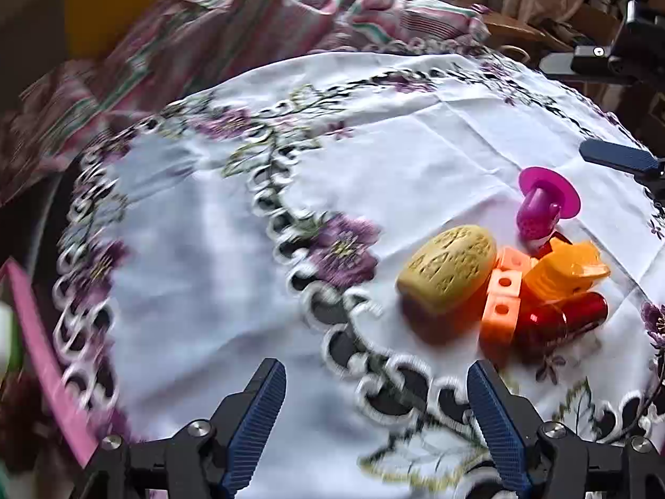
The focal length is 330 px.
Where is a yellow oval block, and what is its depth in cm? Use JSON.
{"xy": [447, 269], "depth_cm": 18.1}
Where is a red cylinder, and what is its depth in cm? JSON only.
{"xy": [564, 319], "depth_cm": 16.5}
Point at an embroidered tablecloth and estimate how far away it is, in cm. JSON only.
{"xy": [431, 139], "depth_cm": 30.2}
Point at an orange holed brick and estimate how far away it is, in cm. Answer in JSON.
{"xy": [505, 298], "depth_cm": 17.7}
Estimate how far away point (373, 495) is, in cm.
12.8
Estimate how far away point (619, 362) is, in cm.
17.5
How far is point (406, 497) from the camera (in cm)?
12.8
